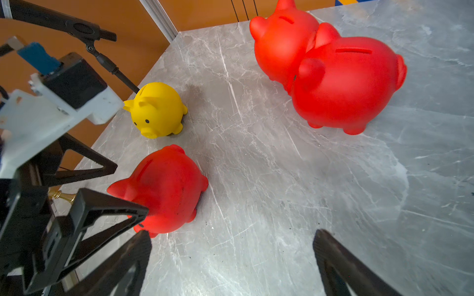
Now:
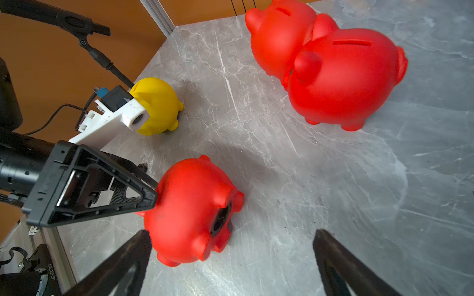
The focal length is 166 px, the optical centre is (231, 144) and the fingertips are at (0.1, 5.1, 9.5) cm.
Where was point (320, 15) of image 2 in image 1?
[323, 24]
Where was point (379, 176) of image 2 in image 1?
[380, 178]
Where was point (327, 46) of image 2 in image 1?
[329, 54]
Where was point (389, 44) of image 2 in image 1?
[388, 52]
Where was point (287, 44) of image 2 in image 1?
[290, 51]
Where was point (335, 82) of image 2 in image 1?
[337, 88]
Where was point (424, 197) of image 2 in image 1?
[425, 199]
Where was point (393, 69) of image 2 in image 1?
[393, 76]
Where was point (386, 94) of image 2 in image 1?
[387, 99]
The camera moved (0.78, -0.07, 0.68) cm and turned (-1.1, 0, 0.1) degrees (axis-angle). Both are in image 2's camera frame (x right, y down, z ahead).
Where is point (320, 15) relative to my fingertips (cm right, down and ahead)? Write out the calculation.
In image 1: (323, 24)
Lens distortion: small
Without the rotation = (323, 24) rotated by (1.1, 0, -0.1) degrees = (324, 19)
Parallax in x = 324 − 320 = 4 px, too small to triangulate
Depth by eye ≈ 18.7 cm
Right of the camera ≈ 10.0 cm
Down from the camera ≈ -13.6 cm
From the fingertips = (right, down, depth) − fingertips = (10.0, -13.6, 18.7) − (0.1, 5.1, 9.5) = (9.9, -18.7, 9.2) cm
Is that point where the fingertips would close? no
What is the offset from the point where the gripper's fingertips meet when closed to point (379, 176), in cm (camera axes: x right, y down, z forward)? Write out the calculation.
In image 1: (380, 178)
Lens distortion: small
Without the rotation = (380, 178) rotated by (1.1, 0, -0.1) degrees = (380, 174)
Parallax in y = 174 − 176 = -2 px, too small to triangulate
Depth by eye ≈ 19.3 cm
Right of the camera ≈ 17.1 cm
Down from the camera ≈ 3.5 cm
From the fingertips = (right, down, depth) − fingertips = (17.1, 3.5, 19.3) − (0.1, 5.1, 9.5) = (17.0, -1.6, 9.8) cm
Is that point where the fingertips would close? no
